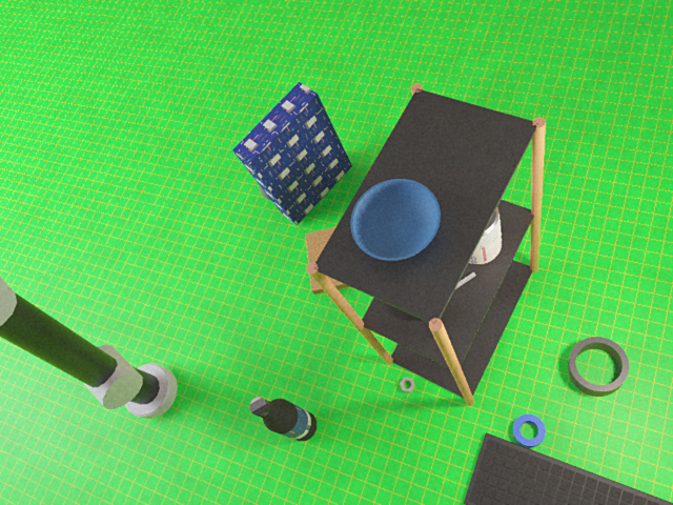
In this image, the box @ (294,154) is behind the bottle @ (285,418) by roughly 181 mm.
Going straight from the bottle @ (285,418) to the bowl @ (395,219) covers 478 mm.
From the box @ (294,154) to the surface at (587,460) it is 794 mm.
The distance from the camera to the surface at (181,65) is 1723 mm.
The z-distance from the camera to the bowl @ (395,219) is 762 mm.
The segment joining the surface at (480,265) and the surface at (577,100) has a length of 588 mm.
